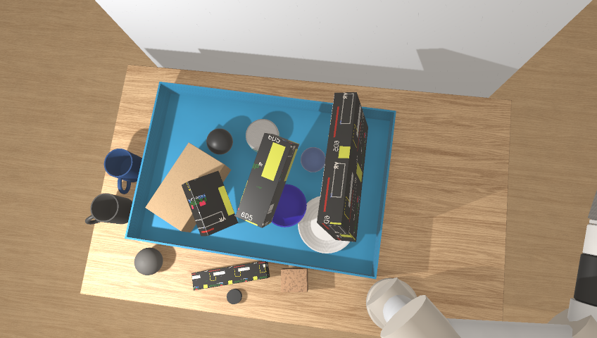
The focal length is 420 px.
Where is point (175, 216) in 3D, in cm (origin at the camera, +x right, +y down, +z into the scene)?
(-29.4, 11.4, 101.4)

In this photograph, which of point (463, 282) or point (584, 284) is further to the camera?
point (463, 282)

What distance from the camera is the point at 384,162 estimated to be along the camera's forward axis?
42.46 inches

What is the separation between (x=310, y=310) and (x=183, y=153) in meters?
0.493

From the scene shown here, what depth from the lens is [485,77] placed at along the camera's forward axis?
1165mm

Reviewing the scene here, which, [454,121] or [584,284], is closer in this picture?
[584,284]

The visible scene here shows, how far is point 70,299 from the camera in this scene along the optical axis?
1861mm

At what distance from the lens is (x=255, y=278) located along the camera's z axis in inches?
39.62

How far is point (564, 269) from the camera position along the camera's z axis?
1.744 m

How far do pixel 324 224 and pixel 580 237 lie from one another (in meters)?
1.449

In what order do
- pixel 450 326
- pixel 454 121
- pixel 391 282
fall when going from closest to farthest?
pixel 450 326 → pixel 391 282 → pixel 454 121

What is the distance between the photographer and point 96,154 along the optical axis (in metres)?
1.976

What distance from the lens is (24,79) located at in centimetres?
207.3

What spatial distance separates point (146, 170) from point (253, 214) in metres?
0.317

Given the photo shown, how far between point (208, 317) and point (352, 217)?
1131 millimetres

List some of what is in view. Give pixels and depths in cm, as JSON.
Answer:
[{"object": "mug", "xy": [108, 208], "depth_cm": 109.8}, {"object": "ball", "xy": [148, 261], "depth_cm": 101.2}, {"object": "box", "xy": [294, 280], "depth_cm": 99.5}, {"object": "cap", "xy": [234, 296], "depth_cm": 103.2}]

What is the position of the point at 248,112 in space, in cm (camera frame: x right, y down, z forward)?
(-13.2, -15.1, 112.8)

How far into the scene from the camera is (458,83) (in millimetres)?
1223
